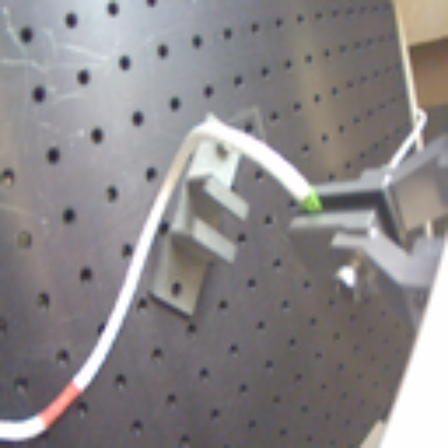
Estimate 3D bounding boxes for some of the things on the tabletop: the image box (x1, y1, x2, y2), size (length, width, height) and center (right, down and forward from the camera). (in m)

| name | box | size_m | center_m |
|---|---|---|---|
| gray plastic bracket | [150, 140, 248, 315] | [0.080, 0.031, 0.029] | [-0.010, 0.000, 0.208] |

